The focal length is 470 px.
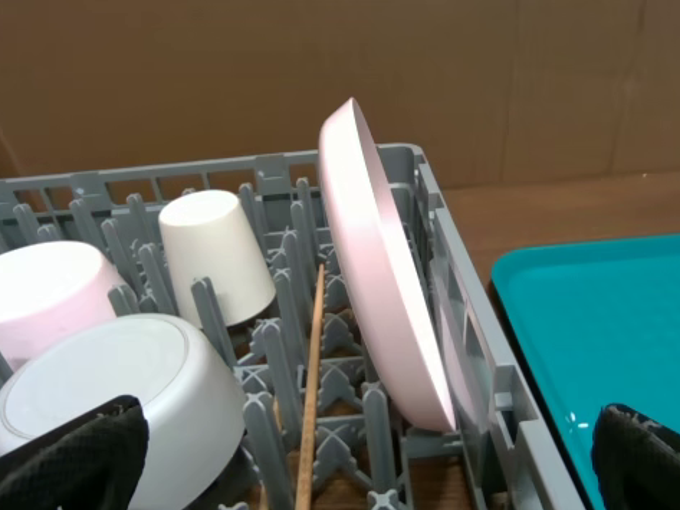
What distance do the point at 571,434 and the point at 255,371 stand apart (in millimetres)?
207

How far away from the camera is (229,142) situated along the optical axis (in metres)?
0.582

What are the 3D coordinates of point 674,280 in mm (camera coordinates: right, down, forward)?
(288, 22, 378)

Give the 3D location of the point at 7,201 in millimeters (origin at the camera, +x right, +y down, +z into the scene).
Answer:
(-336, -54, 496)

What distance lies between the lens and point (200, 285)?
0.309 meters

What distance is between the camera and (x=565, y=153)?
1.893ft

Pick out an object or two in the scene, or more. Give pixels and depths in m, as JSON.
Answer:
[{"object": "chopstick", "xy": [309, 385], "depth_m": 0.294}, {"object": "plate", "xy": [378, 270], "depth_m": 0.175}]

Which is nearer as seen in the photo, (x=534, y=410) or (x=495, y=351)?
(x=534, y=410)

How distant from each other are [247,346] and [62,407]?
14.9 cm

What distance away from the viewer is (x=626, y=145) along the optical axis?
570mm

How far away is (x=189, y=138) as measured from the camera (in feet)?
1.903

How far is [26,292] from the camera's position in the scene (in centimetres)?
30.2

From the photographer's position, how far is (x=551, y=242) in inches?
18.14

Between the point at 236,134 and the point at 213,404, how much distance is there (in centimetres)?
41.8

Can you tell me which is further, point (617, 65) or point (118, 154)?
point (118, 154)

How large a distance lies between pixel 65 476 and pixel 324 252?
15.35 inches

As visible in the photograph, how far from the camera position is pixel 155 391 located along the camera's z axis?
0.212 metres

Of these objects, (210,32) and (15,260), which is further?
(210,32)
